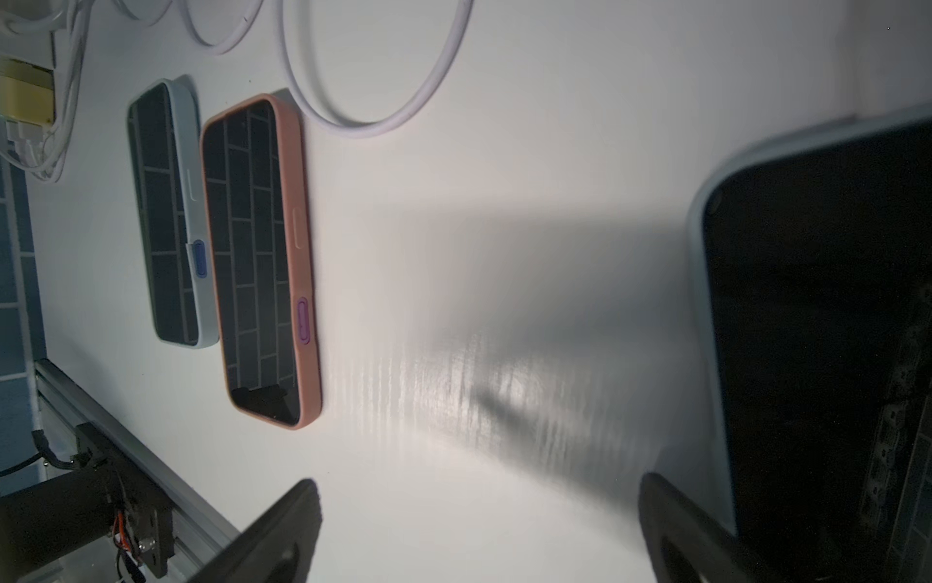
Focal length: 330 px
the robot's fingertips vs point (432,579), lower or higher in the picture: higher
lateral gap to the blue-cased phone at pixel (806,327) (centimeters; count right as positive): 7.6
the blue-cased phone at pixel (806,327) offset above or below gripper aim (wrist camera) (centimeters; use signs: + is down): -5.0
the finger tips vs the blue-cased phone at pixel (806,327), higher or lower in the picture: lower
